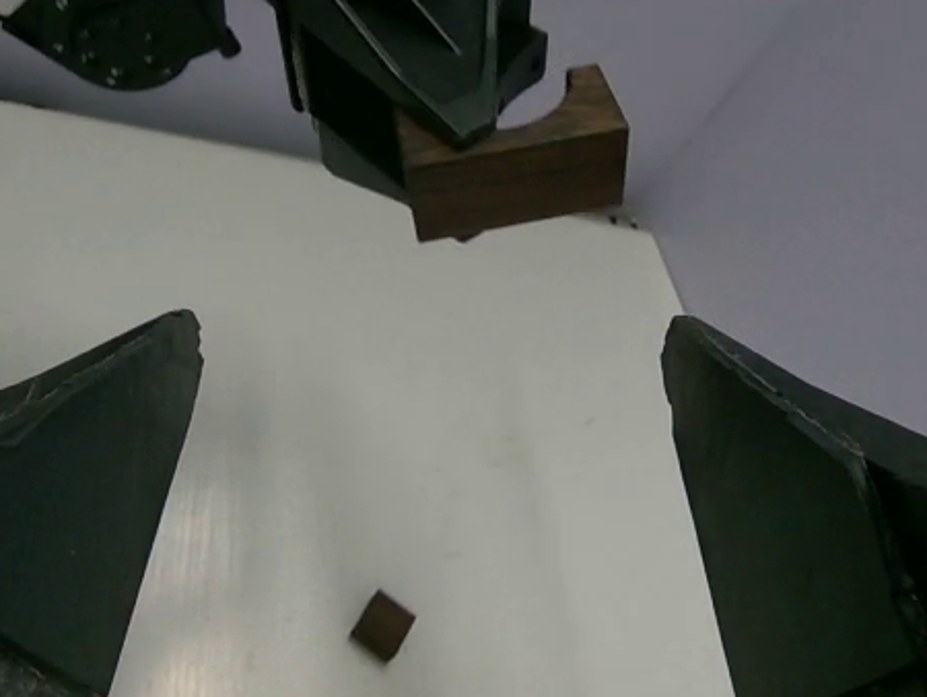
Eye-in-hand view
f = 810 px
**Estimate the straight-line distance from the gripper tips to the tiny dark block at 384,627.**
approximately 41.2 centimeters

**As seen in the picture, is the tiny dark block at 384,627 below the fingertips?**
yes

